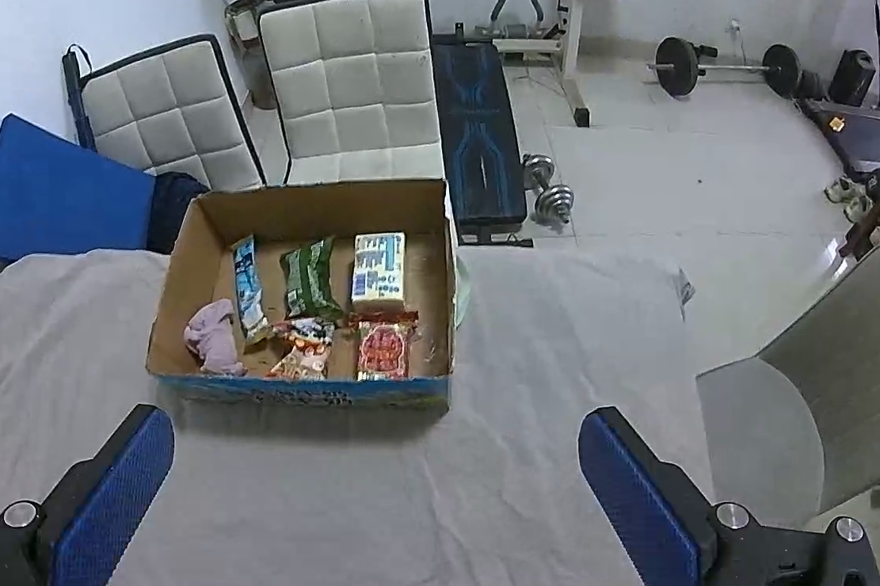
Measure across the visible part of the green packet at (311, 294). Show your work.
True size ≈ 10.3 cm
Edge pixels: (302, 245), (317, 321)
Apparent size = √((317 - 302)² + (321 - 245)²) = 77 px
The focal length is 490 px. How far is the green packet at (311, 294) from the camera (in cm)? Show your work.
Depth = focal length × true size / apparent size = 490 × 10.3 / 77 = 65.5 cm
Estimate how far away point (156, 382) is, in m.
0.599
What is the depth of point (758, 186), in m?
1.559
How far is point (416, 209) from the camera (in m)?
0.636
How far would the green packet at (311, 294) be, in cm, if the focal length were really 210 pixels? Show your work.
Depth = focal length × true size / apparent size = 210 × 10.3 / 77 = 28.1 cm
